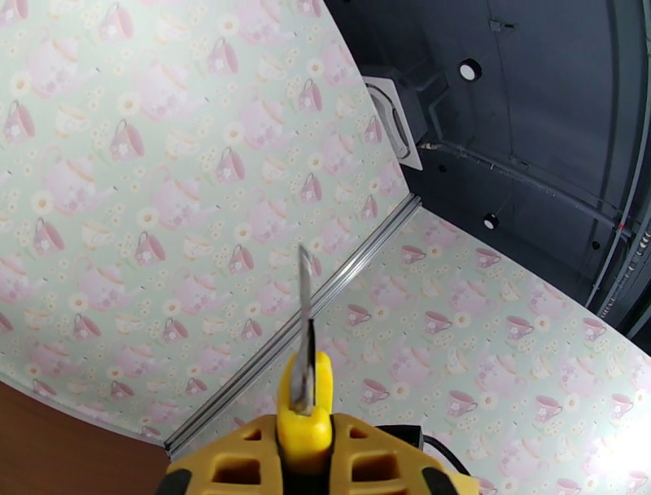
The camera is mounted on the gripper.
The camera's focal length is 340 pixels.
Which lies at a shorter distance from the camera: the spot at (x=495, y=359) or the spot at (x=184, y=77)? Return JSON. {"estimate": "spot at (x=184, y=77)"}
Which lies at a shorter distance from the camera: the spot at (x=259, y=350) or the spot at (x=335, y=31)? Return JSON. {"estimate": "spot at (x=335, y=31)"}
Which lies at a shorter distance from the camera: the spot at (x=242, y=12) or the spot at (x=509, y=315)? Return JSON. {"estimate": "spot at (x=242, y=12)"}
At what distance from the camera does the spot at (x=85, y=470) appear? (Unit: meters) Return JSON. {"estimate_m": 0.424}
